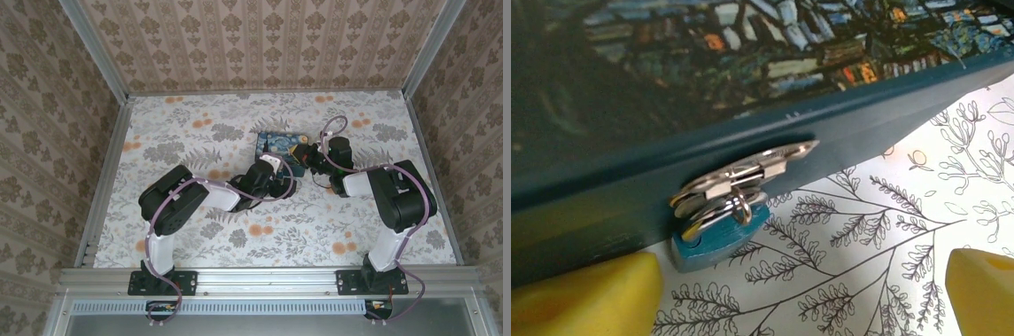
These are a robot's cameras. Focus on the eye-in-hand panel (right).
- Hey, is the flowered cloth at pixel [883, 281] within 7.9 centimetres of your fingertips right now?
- yes
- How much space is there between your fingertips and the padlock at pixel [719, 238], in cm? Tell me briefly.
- The padlock at pixel [719, 238] sits 2.4 centimetres from the gripper's fingertips.
